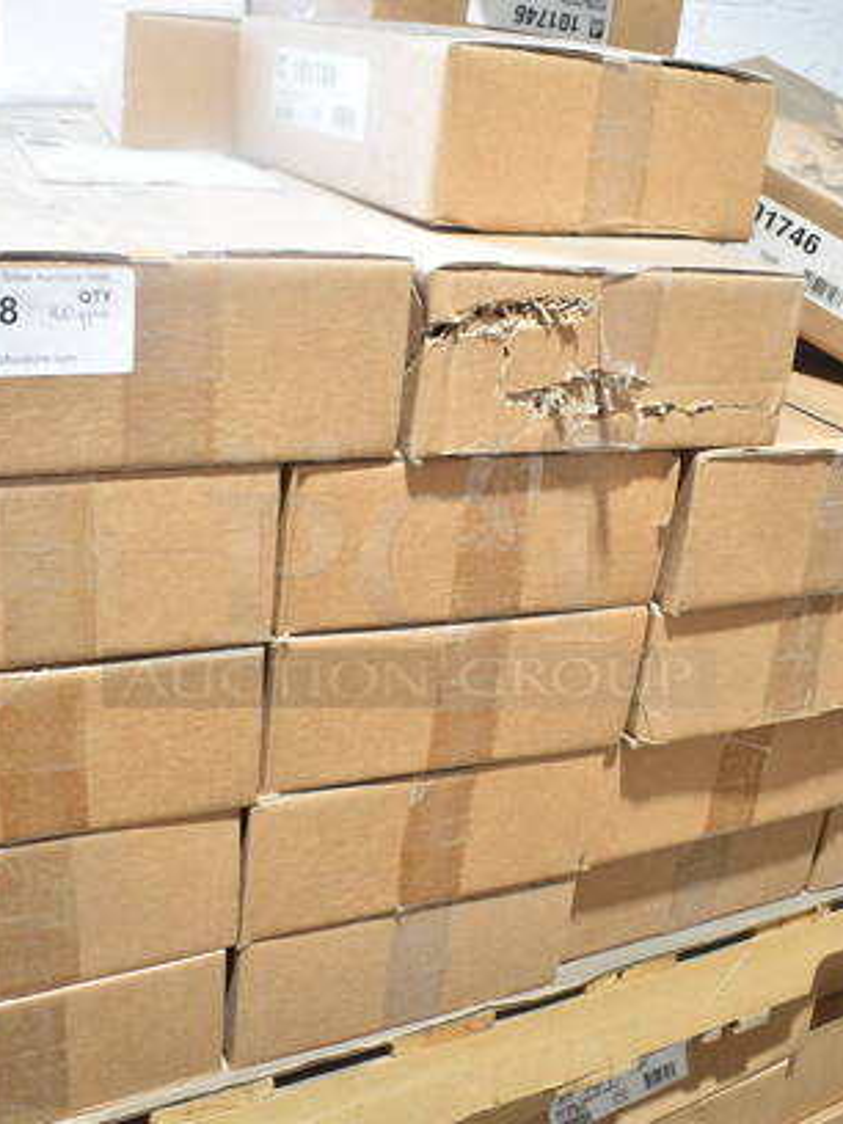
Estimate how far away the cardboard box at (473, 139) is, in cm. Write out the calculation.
Edge pixels: (235, 106), (768, 150)
Actual size ≈ 42.7 cm
Size in pixels = √((768 − 235)² + (150 − 106)²) = 535 px
Focal length ≈ 1260 px
Distance = focal length × actual size / size in pixels = 1260 × 42.7 / 535 = 100.6 cm
